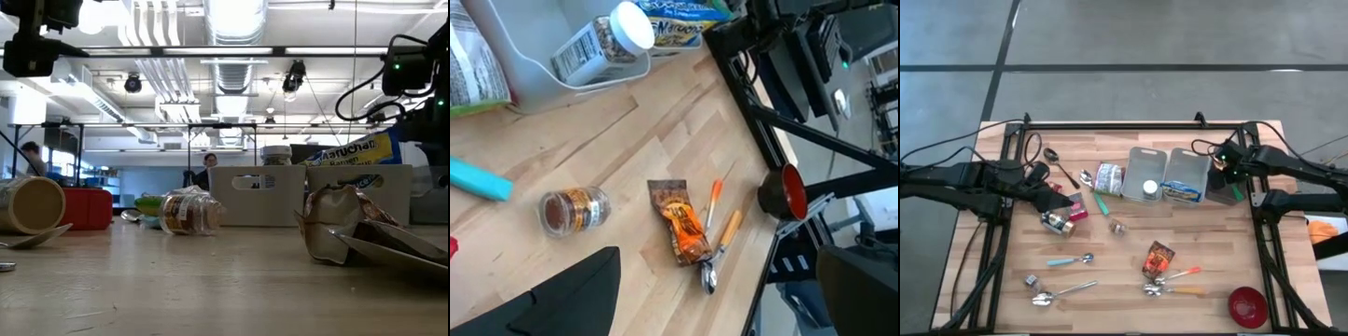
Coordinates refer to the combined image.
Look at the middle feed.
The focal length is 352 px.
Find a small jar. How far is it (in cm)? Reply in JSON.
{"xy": [573, 209], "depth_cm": 30.4}
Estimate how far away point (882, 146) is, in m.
4.611
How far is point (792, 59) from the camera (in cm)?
106.8
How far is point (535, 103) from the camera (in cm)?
30.4
